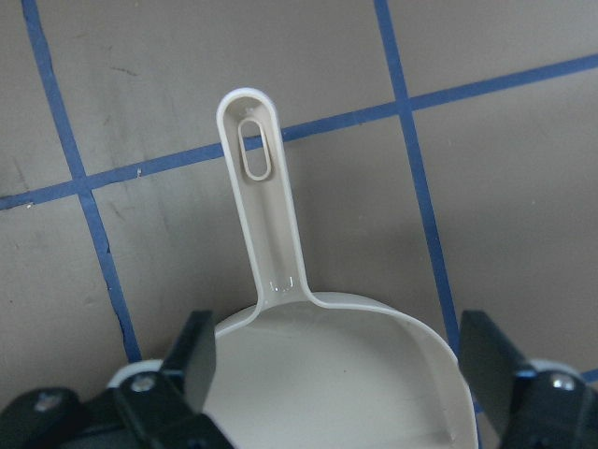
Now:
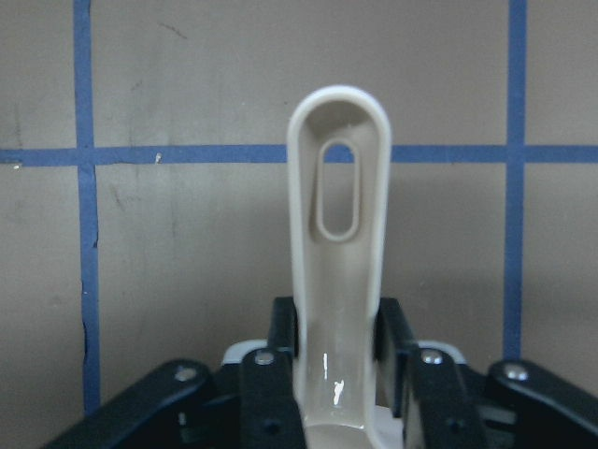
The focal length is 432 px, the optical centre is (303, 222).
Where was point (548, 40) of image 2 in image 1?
[408, 15]
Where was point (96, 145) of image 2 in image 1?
[88, 174]
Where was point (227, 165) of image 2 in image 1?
[194, 165]
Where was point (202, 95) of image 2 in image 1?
[160, 116]
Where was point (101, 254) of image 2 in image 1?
[115, 256]
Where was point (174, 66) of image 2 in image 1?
[132, 99]
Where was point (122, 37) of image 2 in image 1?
[85, 85]
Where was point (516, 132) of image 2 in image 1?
[400, 90]
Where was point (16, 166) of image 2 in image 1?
[28, 206]
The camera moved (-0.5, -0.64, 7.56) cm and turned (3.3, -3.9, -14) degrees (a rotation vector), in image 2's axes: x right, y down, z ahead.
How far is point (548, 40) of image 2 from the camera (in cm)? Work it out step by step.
Match in image 1: (408, 15)
Lens distortion: small
Without the rotation = (408, 15) rotated by (-3.3, 3.9, 14) degrees = (481, 75)
Parallax in x = 481 − 548 = -67 px
Pixels from centre = 481 − 303 = 178 px
Depth = (focal length × move right − pixels from centre × move ahead) ÷ parallax = (432 × (-0.5) − 178 × 7.56) ÷ (-67) = (-216 − 1345.68) ÷ (-67) = -1561.68 ÷ (-67) = 23.3 cm
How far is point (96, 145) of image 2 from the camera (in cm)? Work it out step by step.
Match in image 1: (88, 174)
Lens distortion: small
Without the rotation = (88, 174) rotated by (-3.3, 3.9, 14) degrees = (139, 155)
Parallax in x = 139 − 96 = 43 px
Pixels from centre = 139 − 303 = -164 px
Depth = (focal length × move right − pixels from centre × move ahead) ÷ parallax = (432 × (-0.5) − (-164) × 7.56) ÷ 43 = (-216 − (-1239.84)) ÷ 43 = 1023.84 ÷ 43 = 23.8 cm
